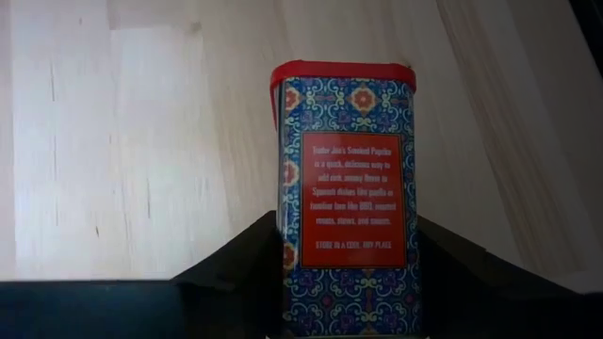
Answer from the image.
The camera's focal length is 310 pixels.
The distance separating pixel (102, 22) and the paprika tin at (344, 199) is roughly 16.7 centimeters.
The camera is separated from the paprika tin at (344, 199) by 8.4 centimeters.
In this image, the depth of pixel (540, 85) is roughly 18.1 centimeters.
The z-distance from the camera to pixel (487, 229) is 16.0 centimeters.
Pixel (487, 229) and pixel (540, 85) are 9.6 centimeters apart.
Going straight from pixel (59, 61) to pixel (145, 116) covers 5.3 centimeters.
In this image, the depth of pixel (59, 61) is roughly 15.5 centimeters.
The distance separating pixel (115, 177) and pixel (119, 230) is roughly 2.5 centimeters.
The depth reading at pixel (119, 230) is 14.2 centimeters.
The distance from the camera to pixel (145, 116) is 15.3 centimeters.
